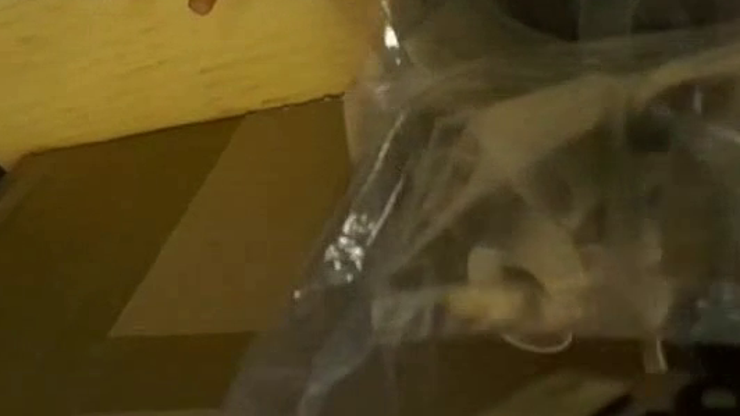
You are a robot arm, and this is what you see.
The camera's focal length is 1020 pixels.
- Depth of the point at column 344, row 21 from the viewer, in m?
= 0.394
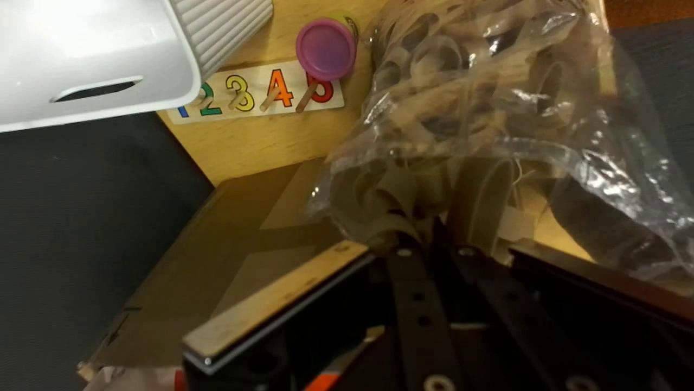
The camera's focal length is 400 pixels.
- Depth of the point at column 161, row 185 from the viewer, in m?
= 0.526
